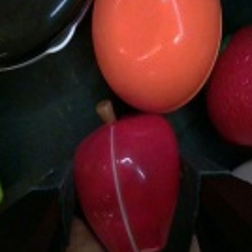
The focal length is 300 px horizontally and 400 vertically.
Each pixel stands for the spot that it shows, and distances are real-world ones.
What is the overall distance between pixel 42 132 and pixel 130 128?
0.195 ft

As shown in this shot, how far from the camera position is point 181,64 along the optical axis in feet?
0.401

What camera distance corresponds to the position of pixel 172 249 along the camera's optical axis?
177 mm

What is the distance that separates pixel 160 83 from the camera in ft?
0.407

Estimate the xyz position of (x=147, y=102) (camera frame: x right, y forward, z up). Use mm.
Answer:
(9, 130, 8)

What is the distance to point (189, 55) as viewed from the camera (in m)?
0.122

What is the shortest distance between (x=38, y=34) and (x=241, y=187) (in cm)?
9.3

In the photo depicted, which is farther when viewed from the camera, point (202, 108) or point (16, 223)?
point (202, 108)

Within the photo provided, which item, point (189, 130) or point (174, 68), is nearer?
point (174, 68)

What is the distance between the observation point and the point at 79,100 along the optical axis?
166 mm

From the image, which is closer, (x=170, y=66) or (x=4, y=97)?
(x=170, y=66)

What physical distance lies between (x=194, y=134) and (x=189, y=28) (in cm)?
6.5

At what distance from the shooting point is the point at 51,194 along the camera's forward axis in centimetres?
11.0

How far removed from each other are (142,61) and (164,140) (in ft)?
0.094

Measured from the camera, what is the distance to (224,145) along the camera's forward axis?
17.7 centimetres

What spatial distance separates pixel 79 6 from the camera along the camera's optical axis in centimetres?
13.1

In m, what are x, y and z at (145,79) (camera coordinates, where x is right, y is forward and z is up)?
(0.008, 0.124, 0.014)
